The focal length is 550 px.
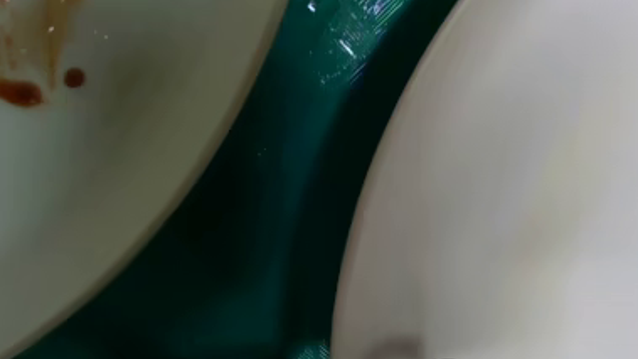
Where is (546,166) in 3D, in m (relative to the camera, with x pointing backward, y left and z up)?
(-0.107, -0.046, 0.003)

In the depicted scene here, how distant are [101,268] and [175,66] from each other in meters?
0.031

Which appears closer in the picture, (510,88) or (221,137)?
(221,137)

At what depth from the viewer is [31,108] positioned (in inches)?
3.33

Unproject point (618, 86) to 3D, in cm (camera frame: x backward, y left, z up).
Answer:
(-10.6, -6.1, 1.9)

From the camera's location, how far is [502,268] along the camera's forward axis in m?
0.108

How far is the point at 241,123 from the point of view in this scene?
0.310 ft

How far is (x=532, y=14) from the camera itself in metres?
0.100

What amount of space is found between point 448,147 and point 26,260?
7.2 cm

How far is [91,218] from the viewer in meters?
0.082

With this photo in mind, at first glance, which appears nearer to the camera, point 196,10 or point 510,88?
point 196,10

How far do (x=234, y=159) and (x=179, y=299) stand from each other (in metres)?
0.027

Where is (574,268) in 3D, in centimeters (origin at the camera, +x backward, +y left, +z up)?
(-11.2, -5.5, -1.9)

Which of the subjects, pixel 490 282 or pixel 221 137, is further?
pixel 490 282

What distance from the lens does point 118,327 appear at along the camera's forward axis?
9.8cm

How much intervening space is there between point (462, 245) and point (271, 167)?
0.040 m

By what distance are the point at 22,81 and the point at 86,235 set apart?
2.5cm

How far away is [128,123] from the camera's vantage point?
0.085m

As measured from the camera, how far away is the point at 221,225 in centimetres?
9.7

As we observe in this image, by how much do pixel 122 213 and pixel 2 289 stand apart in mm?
21

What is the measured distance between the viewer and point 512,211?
10.7cm
